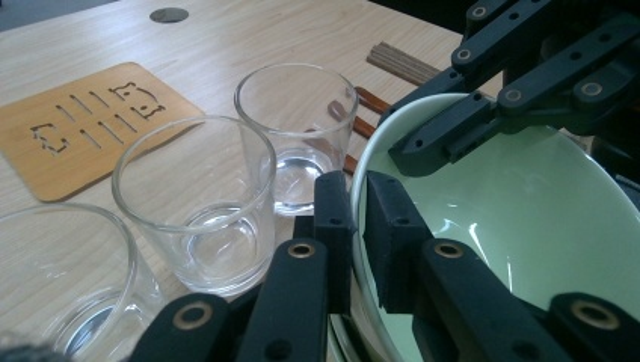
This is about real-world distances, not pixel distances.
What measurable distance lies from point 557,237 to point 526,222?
15mm

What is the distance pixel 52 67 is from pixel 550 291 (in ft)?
1.519

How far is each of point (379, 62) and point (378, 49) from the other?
3.0 centimetres

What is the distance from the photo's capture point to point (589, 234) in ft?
0.387

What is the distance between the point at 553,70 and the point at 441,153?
47 mm

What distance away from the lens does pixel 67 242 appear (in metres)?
0.147

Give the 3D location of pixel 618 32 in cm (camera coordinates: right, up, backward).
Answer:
(9.9, 5.0, -10.9)

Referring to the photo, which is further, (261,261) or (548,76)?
(261,261)

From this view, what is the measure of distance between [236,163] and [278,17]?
0.331 meters

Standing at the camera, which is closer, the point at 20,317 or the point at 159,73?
the point at 20,317

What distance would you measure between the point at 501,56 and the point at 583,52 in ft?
0.100

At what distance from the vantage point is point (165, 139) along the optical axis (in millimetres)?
169

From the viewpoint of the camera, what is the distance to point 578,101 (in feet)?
0.353

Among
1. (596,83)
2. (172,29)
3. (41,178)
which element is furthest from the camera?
(172,29)

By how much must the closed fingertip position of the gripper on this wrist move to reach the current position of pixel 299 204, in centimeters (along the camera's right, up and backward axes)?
(-2.5, -0.9, -11.9)

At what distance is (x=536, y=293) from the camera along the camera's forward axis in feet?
0.474

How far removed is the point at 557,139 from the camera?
128 millimetres

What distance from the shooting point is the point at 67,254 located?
0.153 meters

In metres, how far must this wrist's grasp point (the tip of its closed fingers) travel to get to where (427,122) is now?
0.041

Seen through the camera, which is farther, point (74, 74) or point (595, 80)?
point (74, 74)

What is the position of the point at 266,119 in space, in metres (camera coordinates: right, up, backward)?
(-0.039, 0.044, -0.234)

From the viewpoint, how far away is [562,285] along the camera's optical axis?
13.4 centimetres

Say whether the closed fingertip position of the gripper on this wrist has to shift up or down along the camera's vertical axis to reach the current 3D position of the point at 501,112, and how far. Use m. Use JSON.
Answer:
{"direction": "up", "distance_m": 0.032}

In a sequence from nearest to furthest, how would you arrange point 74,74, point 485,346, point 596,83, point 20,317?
point 485,346
point 596,83
point 20,317
point 74,74

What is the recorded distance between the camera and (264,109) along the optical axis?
8.88 inches

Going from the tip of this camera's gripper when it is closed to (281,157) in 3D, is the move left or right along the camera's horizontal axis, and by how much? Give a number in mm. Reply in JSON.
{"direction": "left", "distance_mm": 33}

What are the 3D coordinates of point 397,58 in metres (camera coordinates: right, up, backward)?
(0.092, 0.147, -0.390)
